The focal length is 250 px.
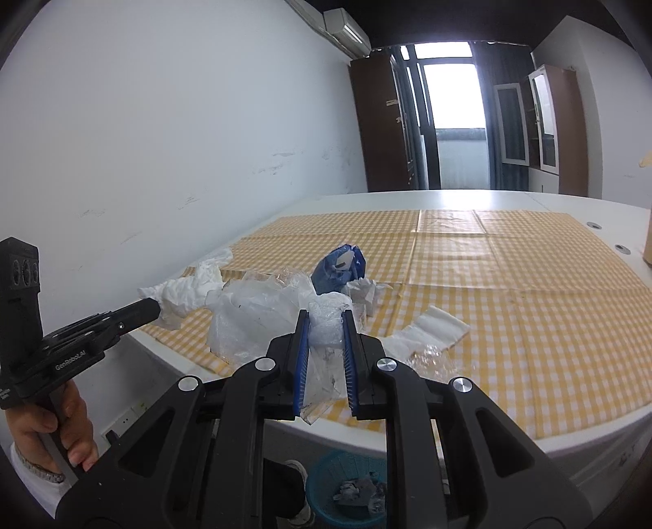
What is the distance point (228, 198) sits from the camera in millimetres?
938

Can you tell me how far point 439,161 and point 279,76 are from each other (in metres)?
2.694

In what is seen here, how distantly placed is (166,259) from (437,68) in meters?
3.849

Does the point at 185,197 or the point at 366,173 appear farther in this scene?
the point at 366,173

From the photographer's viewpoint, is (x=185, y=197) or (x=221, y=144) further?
(x=221, y=144)

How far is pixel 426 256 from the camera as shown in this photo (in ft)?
1.649

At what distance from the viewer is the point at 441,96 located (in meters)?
2.704

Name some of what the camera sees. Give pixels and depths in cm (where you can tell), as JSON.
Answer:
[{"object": "clear crinkled plastic bag", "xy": [253, 322]}, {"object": "folded white napkin", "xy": [428, 330], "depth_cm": 30.0}, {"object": "blue wrapper", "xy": [338, 269], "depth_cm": 39.2}, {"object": "table", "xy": [469, 200], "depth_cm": 86.9}, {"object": "yellow checked cloth", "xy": [550, 305]}, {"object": "small crumpled white paper", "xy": [363, 291], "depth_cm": 34.1}]

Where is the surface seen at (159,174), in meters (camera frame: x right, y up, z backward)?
(-0.535, 0.273, -0.651)

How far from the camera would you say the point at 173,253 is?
0.728 m

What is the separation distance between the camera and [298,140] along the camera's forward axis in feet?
4.482

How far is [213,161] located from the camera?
0.849 m

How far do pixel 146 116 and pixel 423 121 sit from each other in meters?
3.339

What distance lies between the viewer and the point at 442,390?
2.58 inches

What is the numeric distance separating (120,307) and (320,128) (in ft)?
5.280

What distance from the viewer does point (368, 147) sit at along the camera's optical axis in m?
2.362

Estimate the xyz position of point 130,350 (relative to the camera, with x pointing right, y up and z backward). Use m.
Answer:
(-0.592, -0.280, -0.554)

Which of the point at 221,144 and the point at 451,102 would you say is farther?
the point at 451,102
